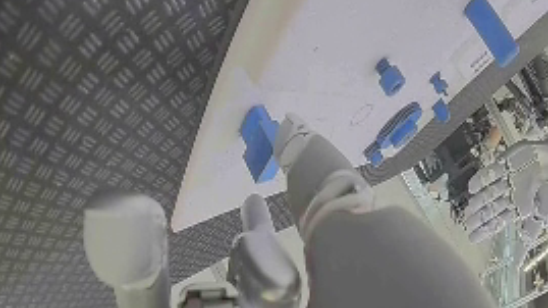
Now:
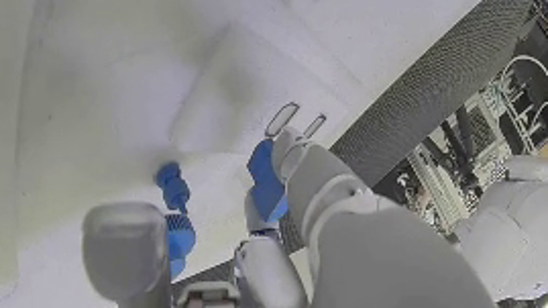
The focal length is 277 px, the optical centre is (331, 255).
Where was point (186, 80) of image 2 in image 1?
[468, 36]
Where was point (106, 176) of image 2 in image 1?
[427, 69]
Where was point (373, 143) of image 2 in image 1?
[486, 80]
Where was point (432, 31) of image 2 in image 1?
[539, 15]
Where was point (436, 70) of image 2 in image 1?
[533, 32]
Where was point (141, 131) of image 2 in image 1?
[447, 53]
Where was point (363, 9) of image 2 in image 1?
[521, 13]
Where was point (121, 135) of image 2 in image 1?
[443, 52]
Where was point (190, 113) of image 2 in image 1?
[462, 50]
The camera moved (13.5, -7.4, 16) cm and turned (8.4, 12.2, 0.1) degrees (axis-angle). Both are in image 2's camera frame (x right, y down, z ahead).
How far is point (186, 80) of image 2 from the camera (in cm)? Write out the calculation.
In image 1: (468, 36)
Lens distortion: too large to triangulate
Depth ≈ 9.2 cm
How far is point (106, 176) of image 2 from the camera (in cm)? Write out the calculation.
In image 1: (427, 69)
Lens distortion: too large to triangulate
Depth ≈ 9.6 cm
